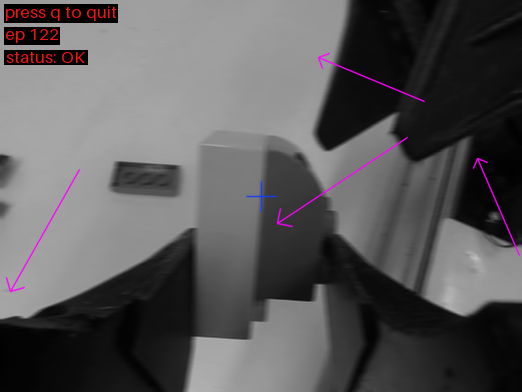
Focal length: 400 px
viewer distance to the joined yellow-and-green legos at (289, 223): 12 cm
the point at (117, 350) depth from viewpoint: 7 cm
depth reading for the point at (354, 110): 19 cm
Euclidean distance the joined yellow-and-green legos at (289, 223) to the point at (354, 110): 9 cm
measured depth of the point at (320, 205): 12 cm
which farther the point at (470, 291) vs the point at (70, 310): The point at (470, 291)
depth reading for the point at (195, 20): 54 cm
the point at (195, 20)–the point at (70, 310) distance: 53 cm
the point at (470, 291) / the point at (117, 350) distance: 39 cm
